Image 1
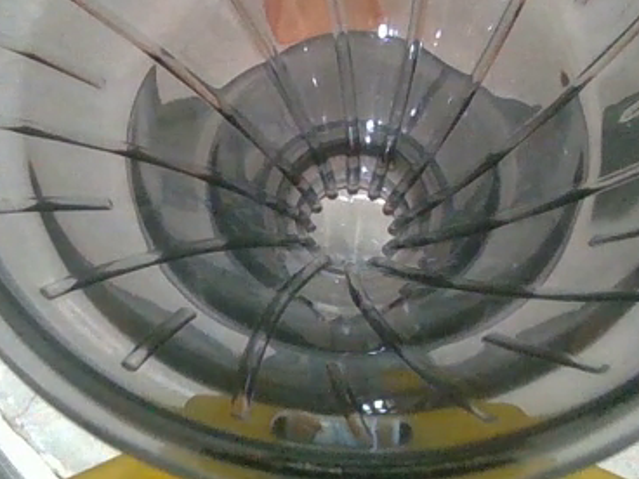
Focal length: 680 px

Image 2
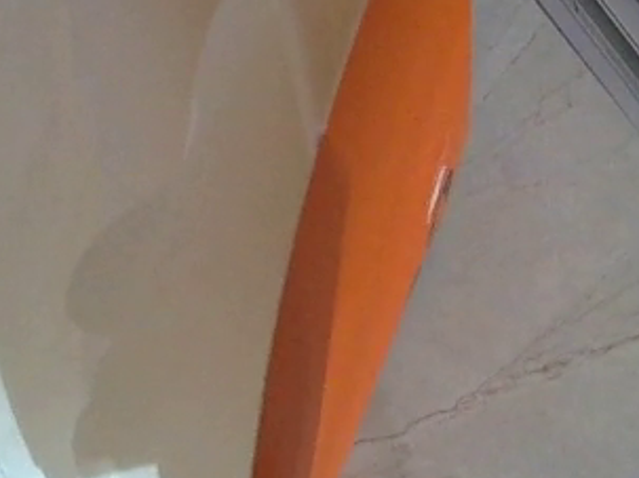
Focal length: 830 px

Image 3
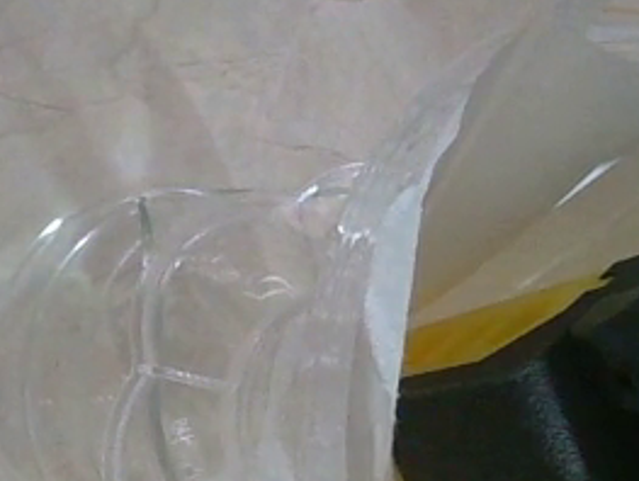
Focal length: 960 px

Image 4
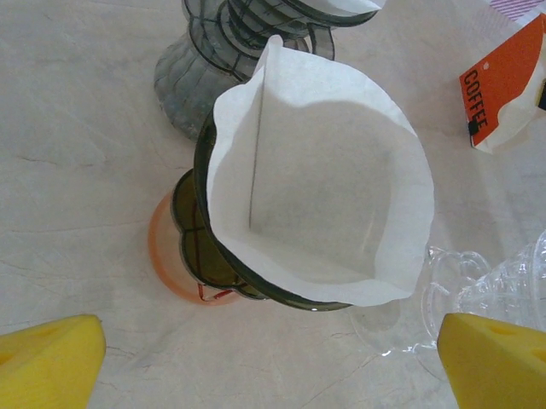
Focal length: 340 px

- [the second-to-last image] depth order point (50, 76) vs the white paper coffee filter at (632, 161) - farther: Point (50, 76)
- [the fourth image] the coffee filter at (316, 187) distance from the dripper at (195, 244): 0.074 metres
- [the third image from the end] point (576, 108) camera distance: 0.197 metres
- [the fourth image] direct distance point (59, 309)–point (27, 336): 0.179 metres
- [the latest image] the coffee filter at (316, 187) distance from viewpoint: 0.182 metres
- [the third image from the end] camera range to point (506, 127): 0.196 metres
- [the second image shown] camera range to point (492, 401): 0.190 metres
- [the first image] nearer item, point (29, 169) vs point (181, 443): Point (181, 443)
